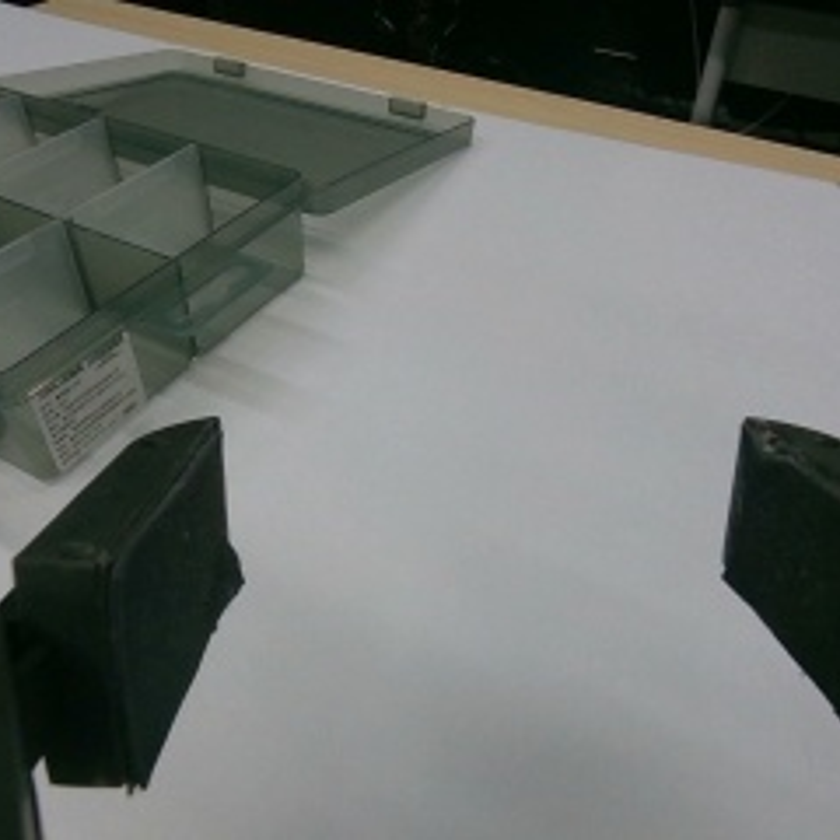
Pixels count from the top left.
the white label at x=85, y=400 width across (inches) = 1.3
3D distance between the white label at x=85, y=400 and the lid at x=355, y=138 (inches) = 8.7
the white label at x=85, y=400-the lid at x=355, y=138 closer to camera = white label
